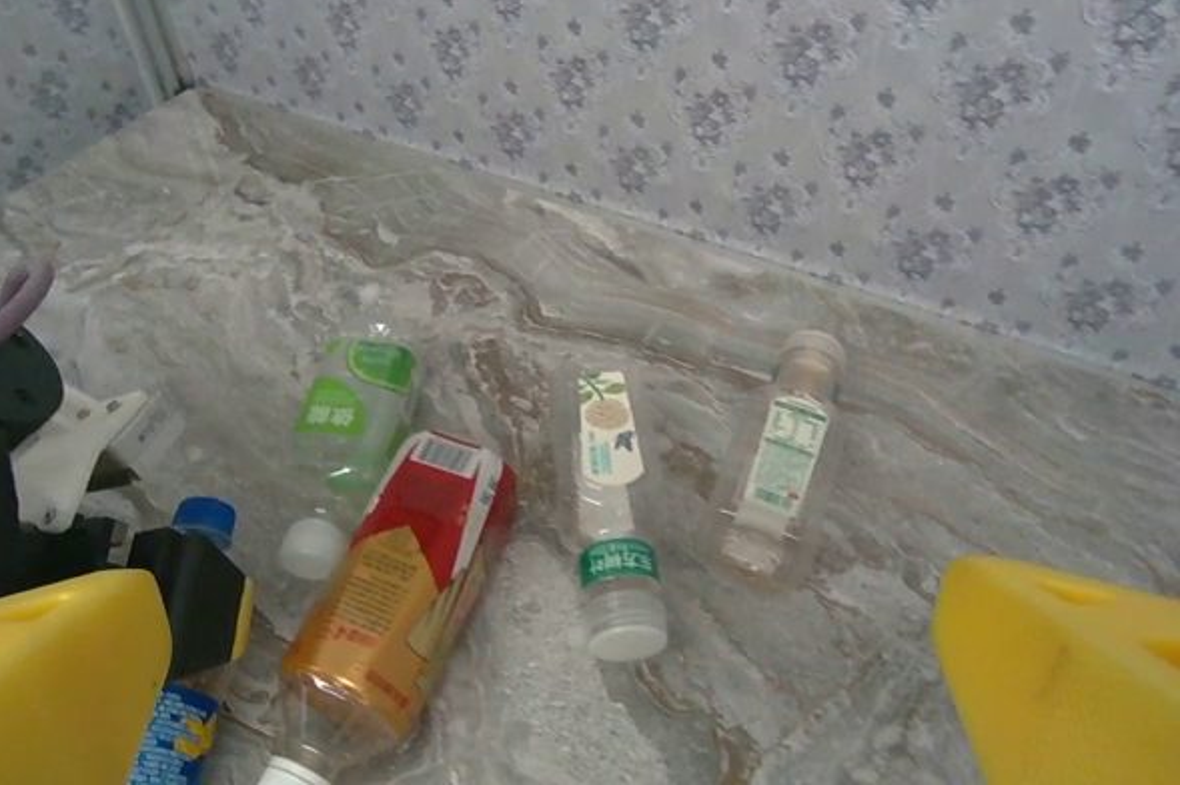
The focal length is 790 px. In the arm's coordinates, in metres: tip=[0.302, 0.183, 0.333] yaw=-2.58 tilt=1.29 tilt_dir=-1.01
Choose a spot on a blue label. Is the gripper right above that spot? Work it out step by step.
Blue label: pixel (181, 733)
Where the gripper would land: below the image
Gap right in the image ≈ -0.155 m
Gap up in the image ≈ 0.079 m
Image right, in the arm's axes = (cos(yaw), sin(yaw)) = (cos(-2.58), sin(-2.58)) = (-0.846, -0.533)
Image up, in the arm's axes = (-sin(yaw), cos(yaw)) = (0.533, -0.846)
Move = gap right × image right + gap up × image up = -0.155 × (-0.846, -0.533) + 0.079 × (0.533, -0.846) = (0.173, 0.016) m
New position = tip + move = (0.302, 0.183) + (0.173, 0.016) = (0.475, 0.199) m
Length of the move = √(0.173² + 0.016²) = 0.174 m
Lined up (within 0.02 m)? 0.174 ≥ 0.02, so no
